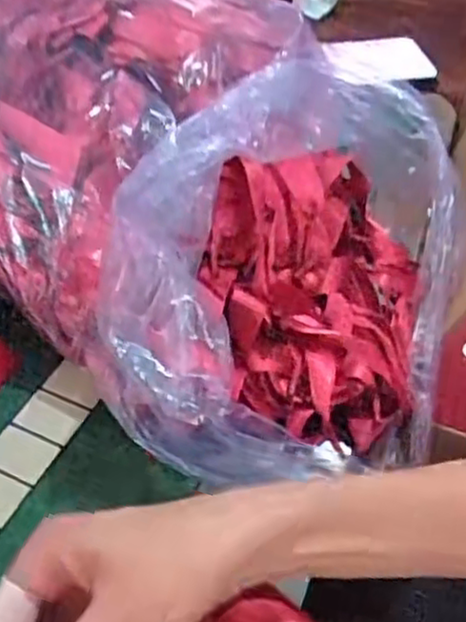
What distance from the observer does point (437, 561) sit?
318mm

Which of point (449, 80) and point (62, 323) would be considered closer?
point (62, 323)

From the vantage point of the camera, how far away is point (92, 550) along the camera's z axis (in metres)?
0.280

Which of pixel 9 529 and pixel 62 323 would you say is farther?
pixel 62 323

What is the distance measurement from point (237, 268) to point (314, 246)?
54mm

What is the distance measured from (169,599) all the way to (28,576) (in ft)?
0.196

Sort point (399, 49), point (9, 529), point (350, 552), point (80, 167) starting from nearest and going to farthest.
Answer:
1. point (350, 552)
2. point (9, 529)
3. point (80, 167)
4. point (399, 49)

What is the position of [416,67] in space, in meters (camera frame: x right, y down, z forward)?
(0.183, -0.240, 0.741)

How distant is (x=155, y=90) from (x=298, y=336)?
180mm

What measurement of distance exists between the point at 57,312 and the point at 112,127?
11.8 cm

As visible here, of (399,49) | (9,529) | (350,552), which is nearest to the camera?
(350,552)

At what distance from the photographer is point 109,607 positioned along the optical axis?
0.882ft

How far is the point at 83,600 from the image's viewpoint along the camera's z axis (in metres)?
0.272

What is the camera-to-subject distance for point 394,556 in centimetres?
31.2

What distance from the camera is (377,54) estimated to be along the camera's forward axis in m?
0.741

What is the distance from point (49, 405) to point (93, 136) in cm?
16.8

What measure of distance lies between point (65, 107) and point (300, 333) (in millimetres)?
213

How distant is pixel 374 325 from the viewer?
463 mm

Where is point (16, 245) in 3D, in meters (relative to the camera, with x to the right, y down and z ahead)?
(-0.134, -0.039, 0.442)

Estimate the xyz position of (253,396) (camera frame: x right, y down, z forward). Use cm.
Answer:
(1.2, 5.2, 41.9)

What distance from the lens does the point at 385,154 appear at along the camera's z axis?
1.534ft

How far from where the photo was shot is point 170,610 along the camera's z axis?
27.2 centimetres
